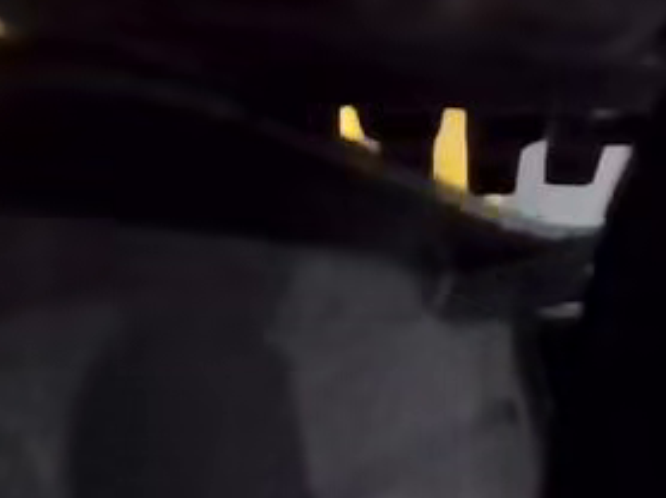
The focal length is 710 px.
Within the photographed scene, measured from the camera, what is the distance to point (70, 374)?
0.263ft

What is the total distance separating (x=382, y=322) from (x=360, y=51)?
0.120ft

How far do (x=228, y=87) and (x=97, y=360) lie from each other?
0.104 ft

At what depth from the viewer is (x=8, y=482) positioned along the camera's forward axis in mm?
76

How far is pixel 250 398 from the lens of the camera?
0.082 m

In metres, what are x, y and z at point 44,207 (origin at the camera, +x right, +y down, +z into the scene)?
(-0.030, -0.005, 0.083)

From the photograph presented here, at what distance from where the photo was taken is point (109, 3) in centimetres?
5.6

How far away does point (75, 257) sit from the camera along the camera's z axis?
0.083 meters

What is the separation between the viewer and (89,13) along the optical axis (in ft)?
0.192

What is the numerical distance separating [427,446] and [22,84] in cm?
6.1

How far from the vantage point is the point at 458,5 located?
0.050m

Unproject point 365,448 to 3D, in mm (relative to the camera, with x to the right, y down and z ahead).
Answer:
(4, 22, 82)

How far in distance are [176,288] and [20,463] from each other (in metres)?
0.022

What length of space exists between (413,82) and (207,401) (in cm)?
4.1

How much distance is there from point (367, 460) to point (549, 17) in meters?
0.053

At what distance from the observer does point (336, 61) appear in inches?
2.38

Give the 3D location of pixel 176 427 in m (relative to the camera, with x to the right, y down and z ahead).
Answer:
(-0.016, 0.019, 0.080)

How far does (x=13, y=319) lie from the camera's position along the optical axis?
0.264 ft
